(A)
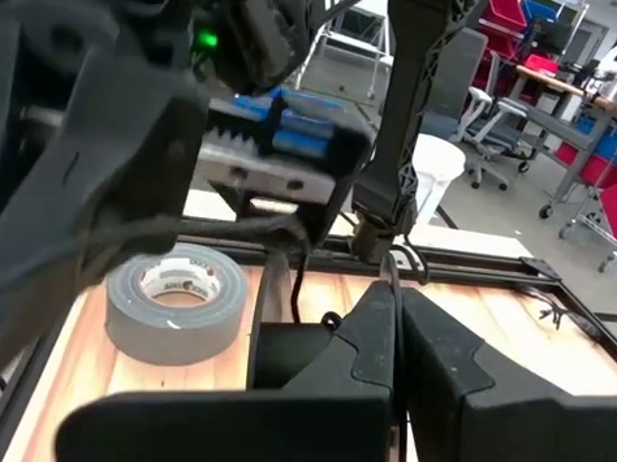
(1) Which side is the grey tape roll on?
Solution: Left
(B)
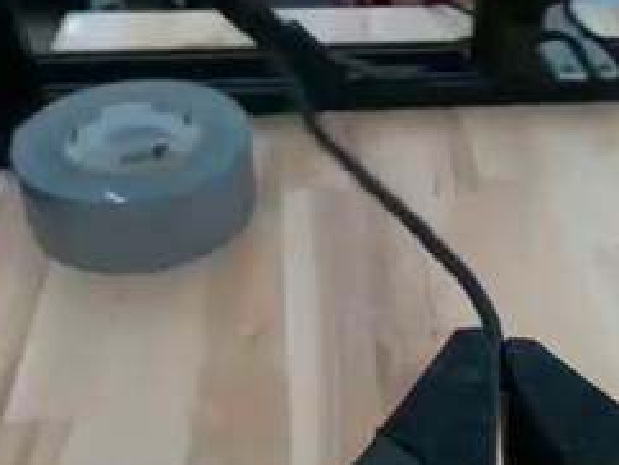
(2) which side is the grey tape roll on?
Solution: Left
